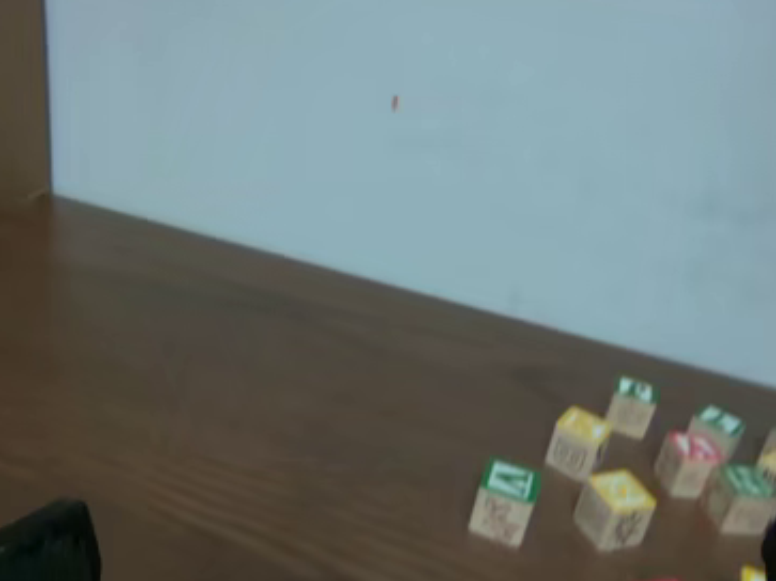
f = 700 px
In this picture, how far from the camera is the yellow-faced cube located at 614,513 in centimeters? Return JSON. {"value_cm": 37.6}
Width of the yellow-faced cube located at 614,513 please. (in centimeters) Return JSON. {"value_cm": 4.6}
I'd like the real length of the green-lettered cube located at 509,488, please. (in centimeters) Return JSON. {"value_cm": 4.3}
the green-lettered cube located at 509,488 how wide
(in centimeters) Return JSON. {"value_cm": 2.9}
